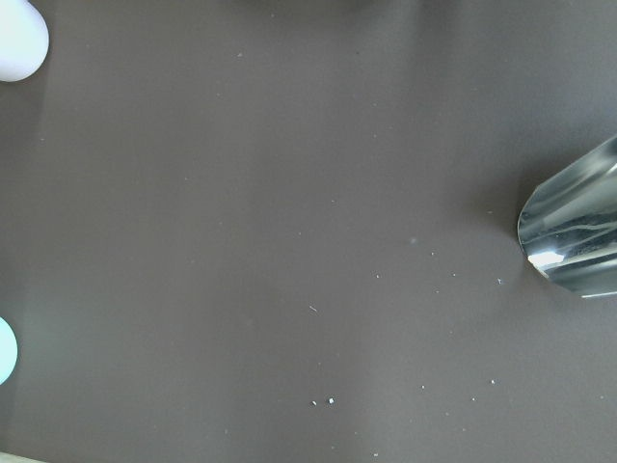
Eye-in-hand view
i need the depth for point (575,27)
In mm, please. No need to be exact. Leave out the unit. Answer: 273
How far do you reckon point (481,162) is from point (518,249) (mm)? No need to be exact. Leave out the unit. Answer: 59
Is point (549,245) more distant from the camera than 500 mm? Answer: No.
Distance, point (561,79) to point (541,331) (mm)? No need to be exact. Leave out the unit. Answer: 156
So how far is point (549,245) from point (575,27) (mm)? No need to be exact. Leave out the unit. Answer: 136
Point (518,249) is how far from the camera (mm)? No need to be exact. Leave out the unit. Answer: 277
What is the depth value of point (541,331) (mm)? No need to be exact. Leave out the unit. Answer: 275
